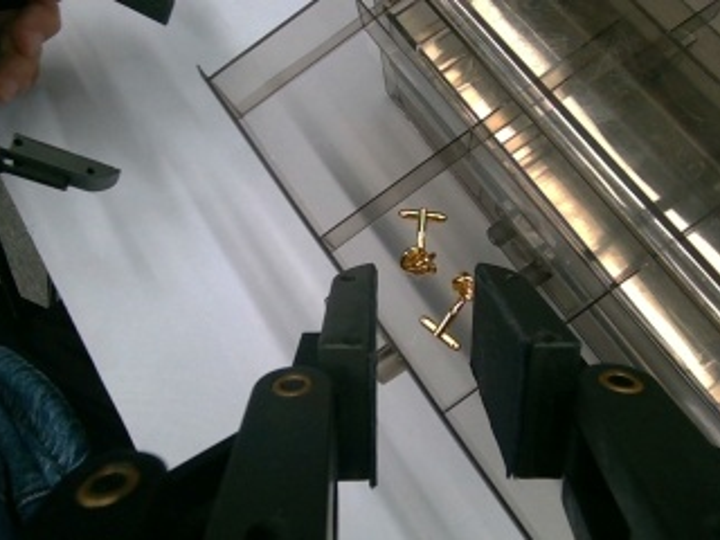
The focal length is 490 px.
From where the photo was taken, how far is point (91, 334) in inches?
10.57

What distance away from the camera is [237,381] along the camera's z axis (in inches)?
9.88

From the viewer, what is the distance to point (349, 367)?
0.247ft

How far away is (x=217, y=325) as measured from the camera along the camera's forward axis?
10.20 inches

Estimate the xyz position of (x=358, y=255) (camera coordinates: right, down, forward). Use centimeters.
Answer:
(0.0, -0.8, 25.6)

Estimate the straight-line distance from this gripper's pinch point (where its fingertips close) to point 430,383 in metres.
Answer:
0.135

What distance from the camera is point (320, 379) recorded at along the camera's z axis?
0.236 ft

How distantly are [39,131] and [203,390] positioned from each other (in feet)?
0.621

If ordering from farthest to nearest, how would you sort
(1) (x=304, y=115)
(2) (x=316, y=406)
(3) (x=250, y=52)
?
(1) (x=304, y=115) → (3) (x=250, y=52) → (2) (x=316, y=406)

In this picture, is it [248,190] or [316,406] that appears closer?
[316,406]

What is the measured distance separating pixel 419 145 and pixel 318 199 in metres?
0.062

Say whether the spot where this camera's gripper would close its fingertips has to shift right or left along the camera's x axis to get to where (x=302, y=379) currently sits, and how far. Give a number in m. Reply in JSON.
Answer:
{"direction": "left", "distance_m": 0.023}

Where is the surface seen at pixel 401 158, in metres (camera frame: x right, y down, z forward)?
(0.023, -0.060, 0.265)

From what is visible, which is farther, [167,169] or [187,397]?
[167,169]

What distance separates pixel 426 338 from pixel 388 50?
136 mm

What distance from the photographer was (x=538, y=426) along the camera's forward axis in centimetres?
7.5

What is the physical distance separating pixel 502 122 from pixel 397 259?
9.7 centimetres

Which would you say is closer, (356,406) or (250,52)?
(356,406)

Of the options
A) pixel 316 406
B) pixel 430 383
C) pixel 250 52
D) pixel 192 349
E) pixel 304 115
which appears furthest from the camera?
pixel 304 115

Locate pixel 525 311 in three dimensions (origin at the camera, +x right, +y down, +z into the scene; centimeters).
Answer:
(2.8, 0.7, 8.3)

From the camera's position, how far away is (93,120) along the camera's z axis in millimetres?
298

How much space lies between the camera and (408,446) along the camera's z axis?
9.11 inches

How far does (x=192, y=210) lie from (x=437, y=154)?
0.162 metres

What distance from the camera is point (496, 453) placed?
0.733 feet

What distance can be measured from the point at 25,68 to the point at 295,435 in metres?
0.286

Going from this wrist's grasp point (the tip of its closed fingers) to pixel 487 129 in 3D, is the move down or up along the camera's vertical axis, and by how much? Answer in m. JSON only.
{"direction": "up", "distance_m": 0.057}

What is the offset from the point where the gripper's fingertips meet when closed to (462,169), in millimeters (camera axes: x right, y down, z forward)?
(38, -58, 137)
